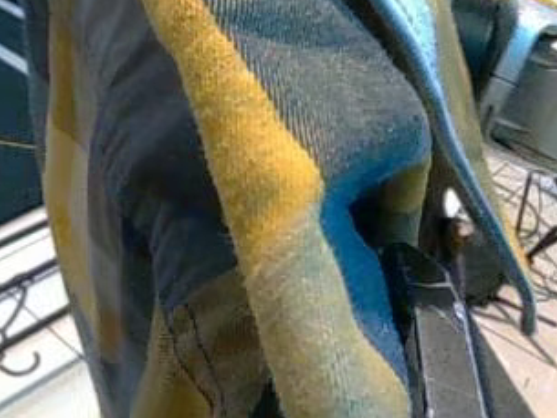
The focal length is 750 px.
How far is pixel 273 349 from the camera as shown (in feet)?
0.215

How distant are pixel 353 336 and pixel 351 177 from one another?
0.70 inches

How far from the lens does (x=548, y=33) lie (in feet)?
0.877

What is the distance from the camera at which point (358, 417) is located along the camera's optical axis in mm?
63

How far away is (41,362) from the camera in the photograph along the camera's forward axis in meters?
1.251

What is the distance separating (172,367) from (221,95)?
0.162ft

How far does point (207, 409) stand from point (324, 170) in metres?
0.048

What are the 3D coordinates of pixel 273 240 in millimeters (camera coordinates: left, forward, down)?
(0, 67, 3)

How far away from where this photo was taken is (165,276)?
0.108 m

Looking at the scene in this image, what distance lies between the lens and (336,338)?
6.5cm

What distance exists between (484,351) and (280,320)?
0.025m

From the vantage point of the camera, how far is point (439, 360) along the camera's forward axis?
7.4cm

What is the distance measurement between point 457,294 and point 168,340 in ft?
0.143

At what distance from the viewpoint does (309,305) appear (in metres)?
0.065

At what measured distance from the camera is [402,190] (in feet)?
0.303

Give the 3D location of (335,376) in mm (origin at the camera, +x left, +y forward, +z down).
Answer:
(-5, 64, 14)

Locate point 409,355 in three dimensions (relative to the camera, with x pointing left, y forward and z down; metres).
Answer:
(-0.013, 0.073, 0.014)

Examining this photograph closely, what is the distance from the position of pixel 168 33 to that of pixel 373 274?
33 mm
